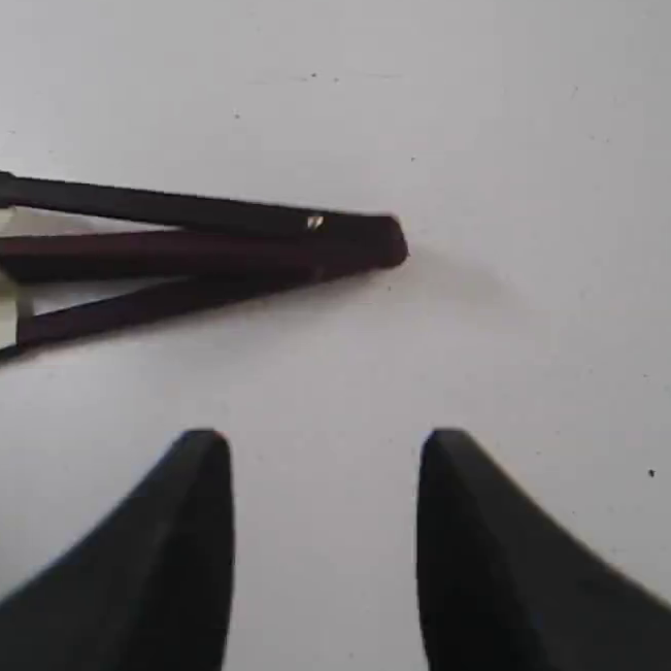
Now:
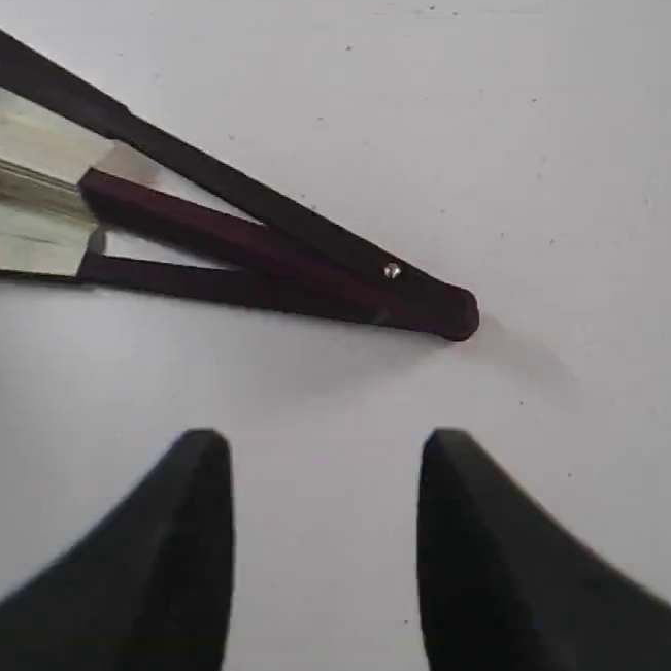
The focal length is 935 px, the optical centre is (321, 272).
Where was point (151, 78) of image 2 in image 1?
[45, 157]
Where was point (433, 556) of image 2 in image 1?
on the gripper
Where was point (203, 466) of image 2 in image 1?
on the gripper
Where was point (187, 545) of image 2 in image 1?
on the gripper
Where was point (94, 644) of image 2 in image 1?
on the gripper
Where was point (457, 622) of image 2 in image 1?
on the gripper
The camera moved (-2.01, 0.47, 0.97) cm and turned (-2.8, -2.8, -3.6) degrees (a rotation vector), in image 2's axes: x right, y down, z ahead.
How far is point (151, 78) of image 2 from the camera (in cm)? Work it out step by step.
In image 1: (45, 157)
Lens distortion: small
Without the rotation = (45, 157) rotated by (2.8, 2.8, 3.6) degrees = (101, 96)
Shift in x = 101 - 151 = -50 px
Pixels from centre = 101 - 321 = -220 px
Depth = (focal length × move right - pixels from centre × move ahead) / shift = (935 × (-2.01) - (-220) × 0.97) / (-50) = (-1879.35 - (-213.4)) / (-50) = -1665.95 / (-50) = 33.3 cm
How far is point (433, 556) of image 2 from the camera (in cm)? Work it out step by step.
In image 1: it moves with the camera, so can't triangulate
Estimated depth ≈ 10.5 cm
